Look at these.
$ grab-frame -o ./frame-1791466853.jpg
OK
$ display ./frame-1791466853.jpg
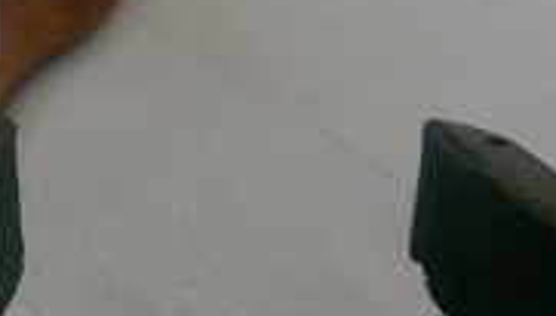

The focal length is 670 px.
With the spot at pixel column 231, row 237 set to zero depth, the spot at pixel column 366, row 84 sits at 3.3 cm.
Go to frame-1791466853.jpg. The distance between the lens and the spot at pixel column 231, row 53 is 21.4 cm.
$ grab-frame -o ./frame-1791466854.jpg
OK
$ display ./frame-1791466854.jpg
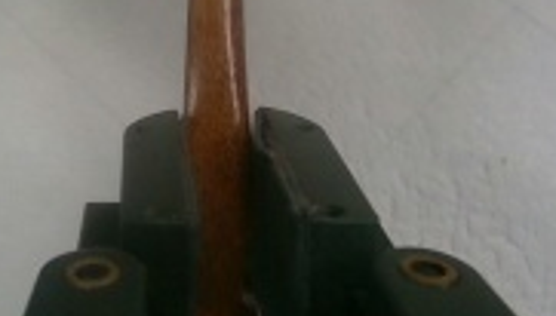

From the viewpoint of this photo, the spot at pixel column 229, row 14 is 9.6 cm away.
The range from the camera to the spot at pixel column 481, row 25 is 18.3 cm.
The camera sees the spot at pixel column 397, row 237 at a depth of 17.0 cm.
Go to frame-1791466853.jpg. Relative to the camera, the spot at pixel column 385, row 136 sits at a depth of 20.7 cm.
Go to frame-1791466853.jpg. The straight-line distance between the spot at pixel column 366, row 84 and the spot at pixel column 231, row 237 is 6.8 cm.
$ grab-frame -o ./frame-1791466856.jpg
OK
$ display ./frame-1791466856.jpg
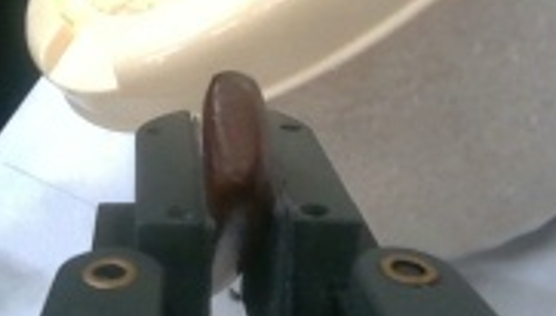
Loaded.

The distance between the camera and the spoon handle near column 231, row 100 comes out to 9.4 cm.
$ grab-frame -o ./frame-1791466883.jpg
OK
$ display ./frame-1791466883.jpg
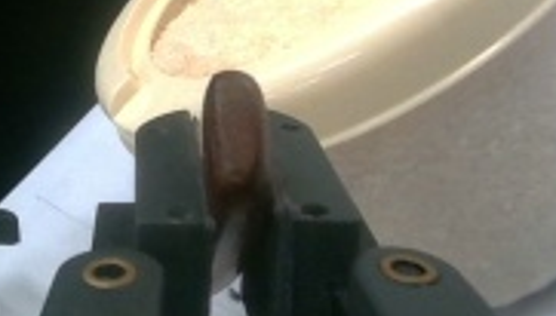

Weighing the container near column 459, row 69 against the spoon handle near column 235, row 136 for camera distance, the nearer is the spoon handle.
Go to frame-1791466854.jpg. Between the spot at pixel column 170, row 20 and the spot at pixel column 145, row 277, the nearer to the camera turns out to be the spot at pixel column 145, row 277.
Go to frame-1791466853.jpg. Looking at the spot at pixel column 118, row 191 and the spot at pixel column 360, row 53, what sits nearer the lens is the spot at pixel column 118, row 191.
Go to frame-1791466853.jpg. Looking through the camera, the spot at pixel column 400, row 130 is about 20.9 cm away.
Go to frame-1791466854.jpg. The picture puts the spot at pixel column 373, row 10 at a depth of 18.5 cm.
